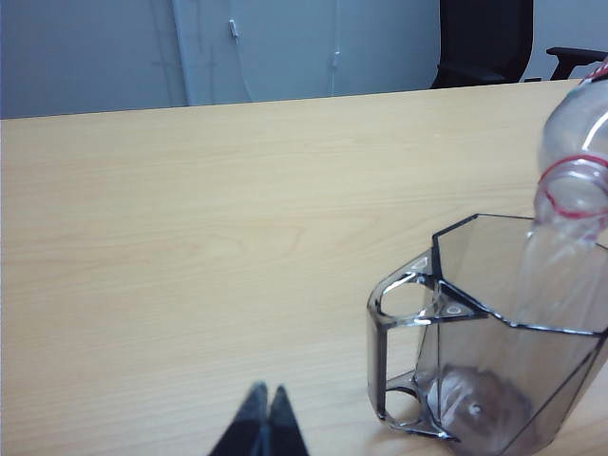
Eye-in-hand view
In this image, is the spot at pixel (261, 157) over 30 inches away from the camera?
No.
distance from camera to the spot at pixel (435, 301)? Roughly is fine.
From the viewpoint of this photo, the spot at pixel (435, 301) is 7 inches away.
is the spot at pixel (65, 222) closer than 10 inches to the camera
No.
In this picture, how far from the camera is the spot at pixel (145, 20)? Roughly is fine.
By my estimate, the spot at pixel (145, 20) is 62 inches from the camera.
Figure out whether the spot at pixel (69, 111) or the spot at pixel (180, 306) is nearer the camera.
Comparing the spot at pixel (180, 306) and the spot at pixel (69, 111), the smaller distance from the camera belongs to the spot at pixel (180, 306).
From the camera, how far is the spot at pixel (213, 58)? Roughly is fine.
By my estimate, the spot at pixel (213, 58) is 68 inches from the camera.
